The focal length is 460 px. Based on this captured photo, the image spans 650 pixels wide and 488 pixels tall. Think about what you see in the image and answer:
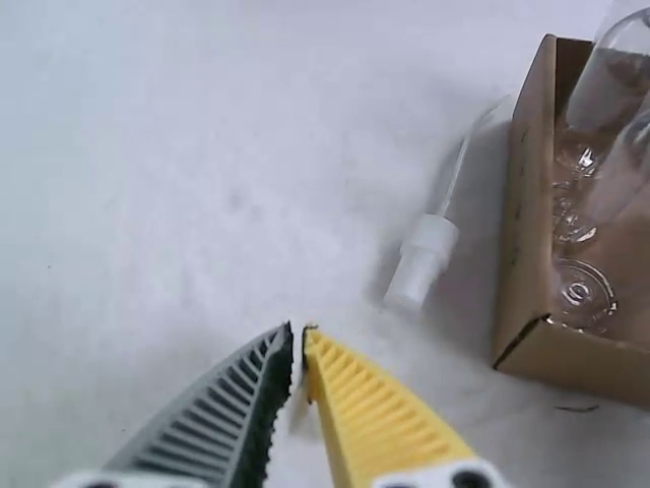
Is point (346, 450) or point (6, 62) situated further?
point (6, 62)

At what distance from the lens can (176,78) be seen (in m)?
0.280

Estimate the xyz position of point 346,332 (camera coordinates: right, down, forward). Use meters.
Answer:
(0.008, 0.037, 0.192)

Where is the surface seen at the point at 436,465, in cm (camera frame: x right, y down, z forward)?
(2.0, 4.0, 8.3)

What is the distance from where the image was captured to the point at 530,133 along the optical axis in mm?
201

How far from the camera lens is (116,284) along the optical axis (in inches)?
8.23

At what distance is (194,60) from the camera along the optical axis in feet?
0.945

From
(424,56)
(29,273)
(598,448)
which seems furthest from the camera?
(424,56)

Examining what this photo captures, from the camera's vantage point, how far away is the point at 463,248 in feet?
0.687

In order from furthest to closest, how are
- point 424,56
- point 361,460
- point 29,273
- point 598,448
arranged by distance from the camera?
point 424,56
point 29,273
point 598,448
point 361,460

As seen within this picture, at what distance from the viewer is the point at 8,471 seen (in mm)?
171

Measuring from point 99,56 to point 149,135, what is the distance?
3.44 inches

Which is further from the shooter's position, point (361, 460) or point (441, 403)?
point (441, 403)

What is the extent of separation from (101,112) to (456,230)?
0.698 ft

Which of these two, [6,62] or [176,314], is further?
[6,62]

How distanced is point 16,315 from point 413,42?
0.261 m

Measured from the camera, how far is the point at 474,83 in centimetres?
26.2

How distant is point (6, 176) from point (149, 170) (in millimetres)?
78

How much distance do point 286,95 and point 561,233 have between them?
6.47 inches

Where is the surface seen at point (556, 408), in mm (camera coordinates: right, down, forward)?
(86, 61, 172)

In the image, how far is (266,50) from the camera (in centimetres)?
28.9

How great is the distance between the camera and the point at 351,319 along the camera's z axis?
0.194 metres

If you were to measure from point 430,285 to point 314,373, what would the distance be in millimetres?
79
